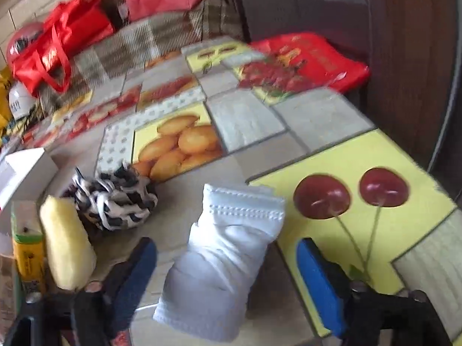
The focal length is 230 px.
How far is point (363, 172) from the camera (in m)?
0.146
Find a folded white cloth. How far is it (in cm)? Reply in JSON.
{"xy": [225, 263], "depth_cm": 10.2}
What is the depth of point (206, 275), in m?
0.098
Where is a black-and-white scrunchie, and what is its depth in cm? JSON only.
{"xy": [117, 203], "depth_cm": 14.2}
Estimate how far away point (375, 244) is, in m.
0.109
